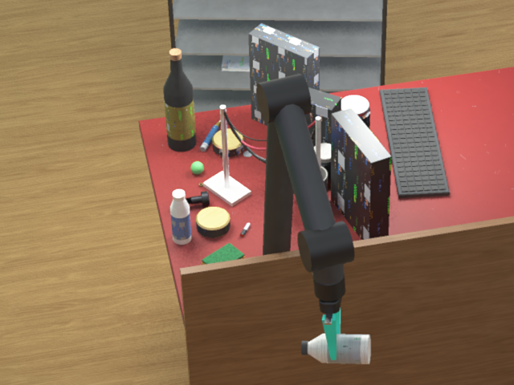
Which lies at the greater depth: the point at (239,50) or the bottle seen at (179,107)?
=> The point at (239,50) is the farther one.
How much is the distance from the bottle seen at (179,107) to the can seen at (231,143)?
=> Looks like 0.18 m.
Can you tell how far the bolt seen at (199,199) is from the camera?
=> Depth: 4.08 m.
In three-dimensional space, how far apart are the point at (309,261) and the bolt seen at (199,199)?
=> The distance is about 0.95 m.
